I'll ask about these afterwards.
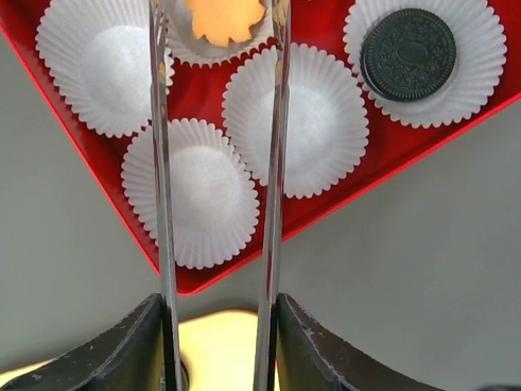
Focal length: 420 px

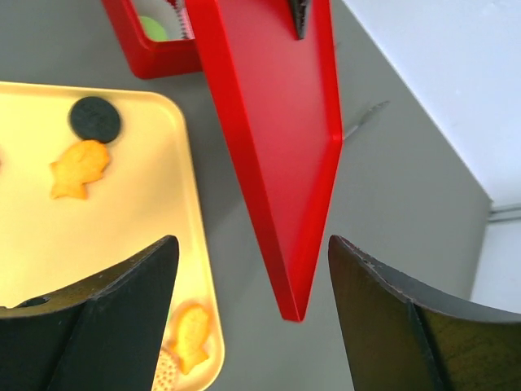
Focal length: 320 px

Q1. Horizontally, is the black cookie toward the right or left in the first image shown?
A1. right

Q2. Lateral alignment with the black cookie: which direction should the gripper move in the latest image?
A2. left

